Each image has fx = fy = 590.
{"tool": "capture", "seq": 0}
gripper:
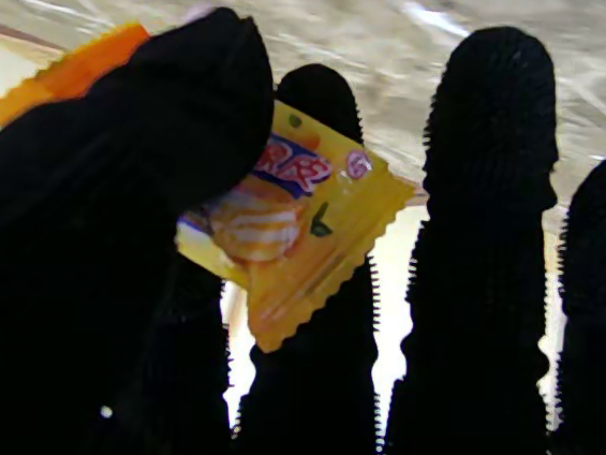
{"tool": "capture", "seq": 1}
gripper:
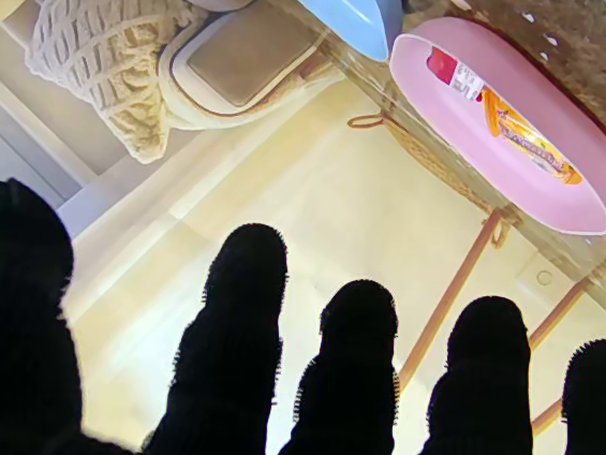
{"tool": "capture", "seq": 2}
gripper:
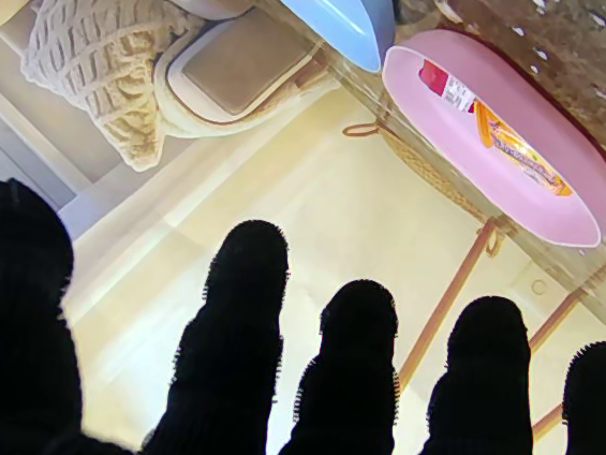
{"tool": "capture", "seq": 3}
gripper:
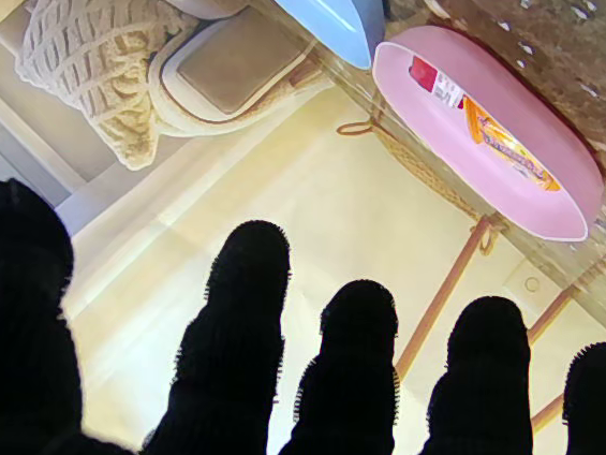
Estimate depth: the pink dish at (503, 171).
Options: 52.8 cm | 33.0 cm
33.0 cm

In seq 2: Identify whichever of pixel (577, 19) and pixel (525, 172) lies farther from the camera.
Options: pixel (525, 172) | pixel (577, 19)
pixel (525, 172)

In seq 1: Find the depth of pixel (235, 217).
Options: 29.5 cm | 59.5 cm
59.5 cm

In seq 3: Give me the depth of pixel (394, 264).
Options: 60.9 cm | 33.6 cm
60.9 cm

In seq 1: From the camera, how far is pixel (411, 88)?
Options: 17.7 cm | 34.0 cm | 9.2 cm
34.0 cm

